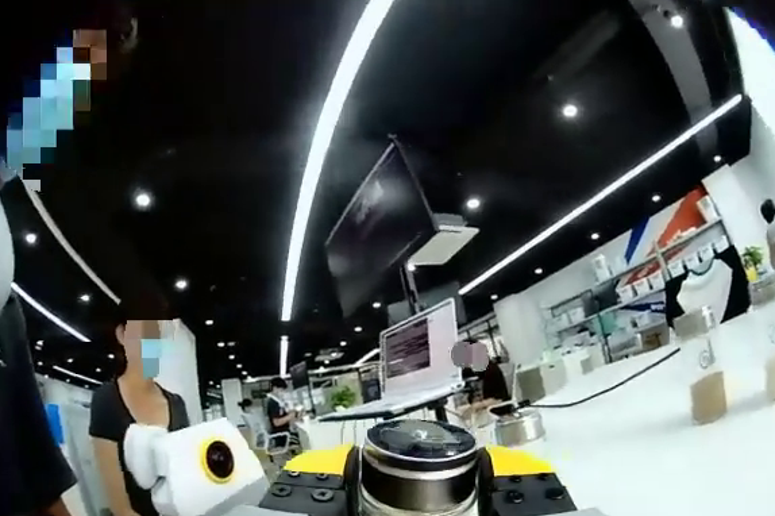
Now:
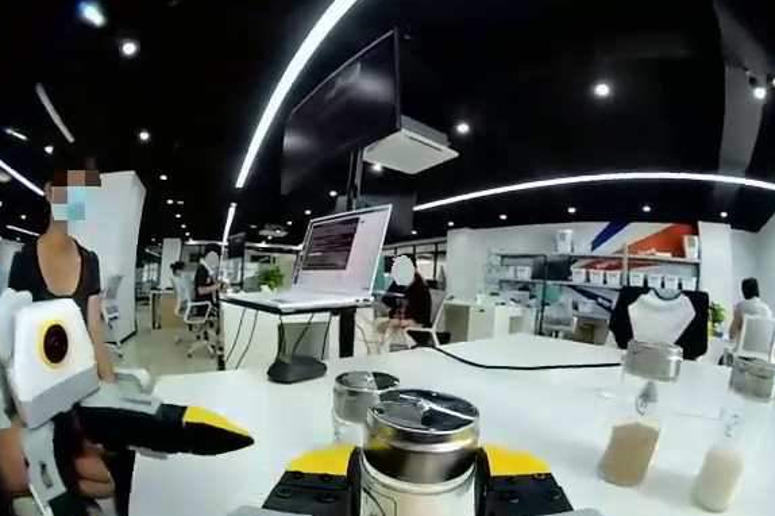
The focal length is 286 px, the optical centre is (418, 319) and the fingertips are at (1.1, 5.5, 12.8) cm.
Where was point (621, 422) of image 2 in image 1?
[693, 381]
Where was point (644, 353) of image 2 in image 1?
[686, 320]
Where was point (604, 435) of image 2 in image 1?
[689, 402]
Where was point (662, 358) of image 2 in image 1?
[698, 317]
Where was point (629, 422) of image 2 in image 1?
[699, 378]
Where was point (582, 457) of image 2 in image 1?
[678, 422]
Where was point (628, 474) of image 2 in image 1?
[715, 412]
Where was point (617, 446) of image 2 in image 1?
[698, 398]
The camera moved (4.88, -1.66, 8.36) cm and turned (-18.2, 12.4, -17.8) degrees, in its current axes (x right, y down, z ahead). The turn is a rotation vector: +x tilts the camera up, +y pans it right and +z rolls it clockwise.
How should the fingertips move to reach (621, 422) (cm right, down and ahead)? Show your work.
Match in image 1: (693, 381)
Lens distortion: too large to triangulate
Depth ≈ 18.1 cm
Right of the camera ≈ 16.9 cm
Down from the camera ≈ 8.5 cm
Offset = (right, down, depth) - fingertips = (16.9, 8.5, 18.1) - (1.1, 5.5, 12.8) = (15.8, 3.0, 5.3) cm
Would closing now pinch that exact spot? no
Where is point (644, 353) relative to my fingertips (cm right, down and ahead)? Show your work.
Match in image 1: (686, 320)
Lens distortion: too large to triangulate
Depth ≈ 16.7 cm
Right of the camera ≈ 17.4 cm
Down from the camera ≈ 2.6 cm
Offset = (right, down, depth) - fingertips = (17.4, 2.6, 16.7) - (1.1, 5.5, 12.8) = (16.3, -2.9, 3.9) cm
Would closing now pinch that exact spot? no
